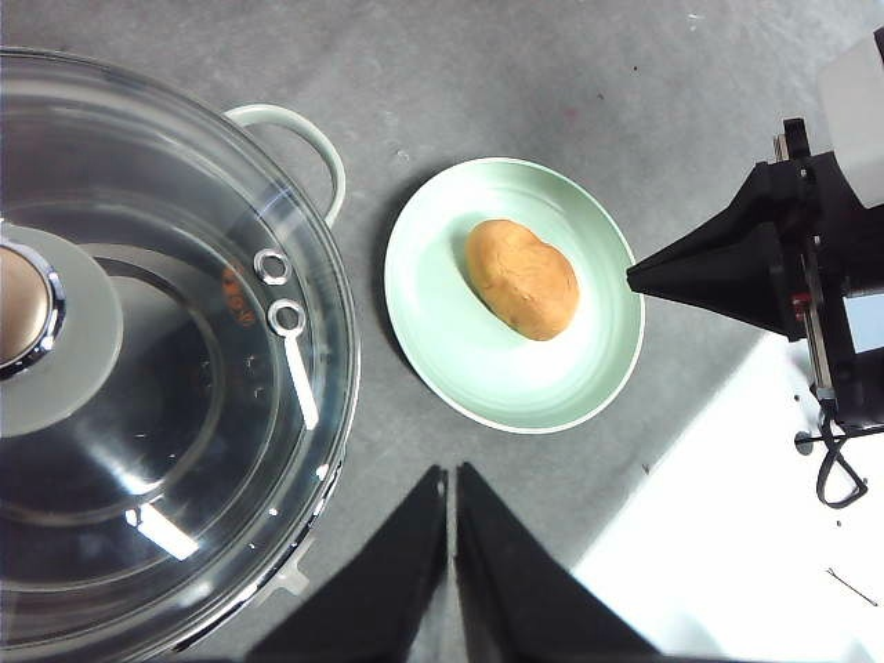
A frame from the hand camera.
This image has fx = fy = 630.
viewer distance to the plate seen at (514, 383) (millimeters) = 452
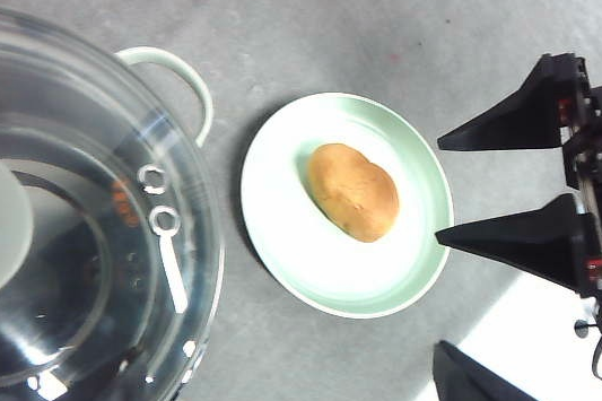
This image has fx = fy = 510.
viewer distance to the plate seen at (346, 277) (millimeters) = 451
